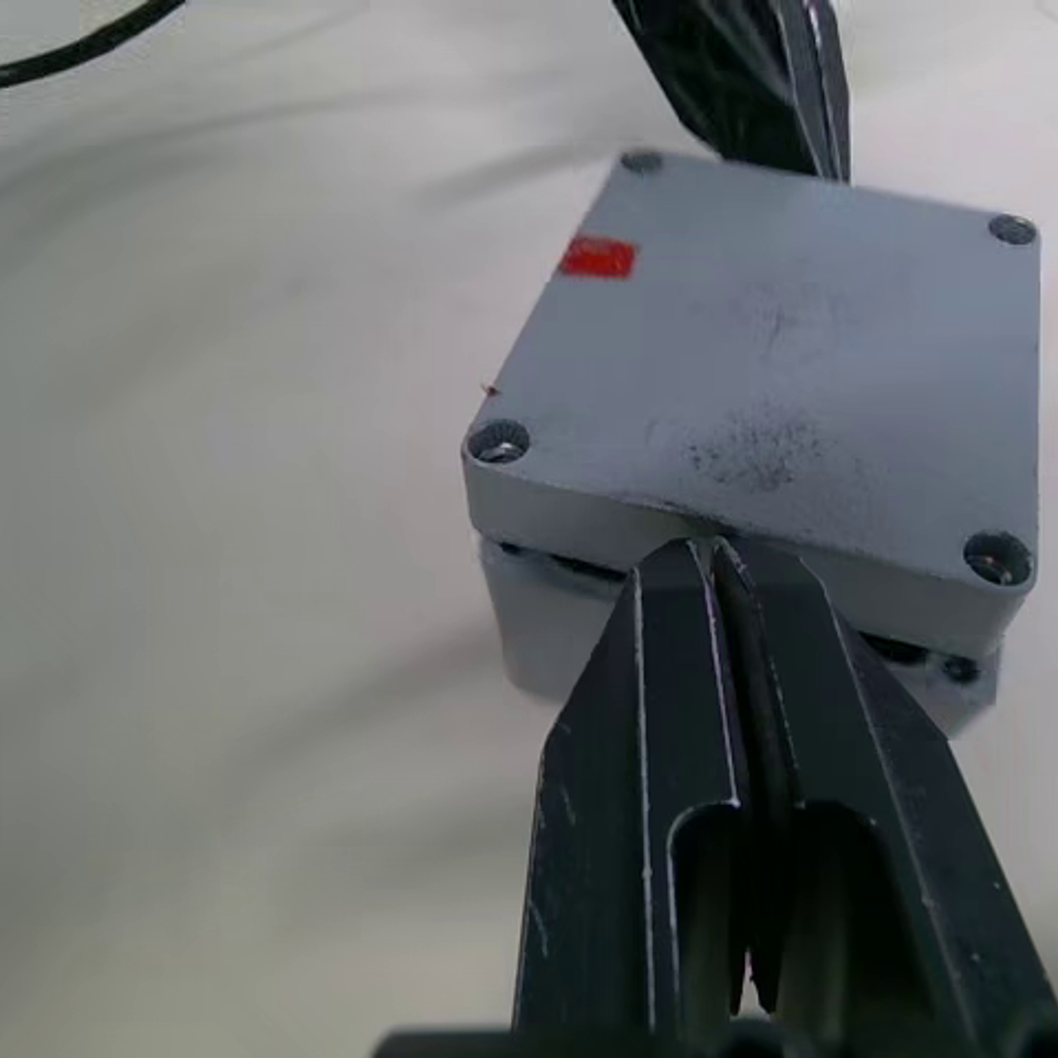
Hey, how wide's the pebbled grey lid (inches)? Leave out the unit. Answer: 2.6
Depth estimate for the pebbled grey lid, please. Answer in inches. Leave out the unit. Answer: 4.2
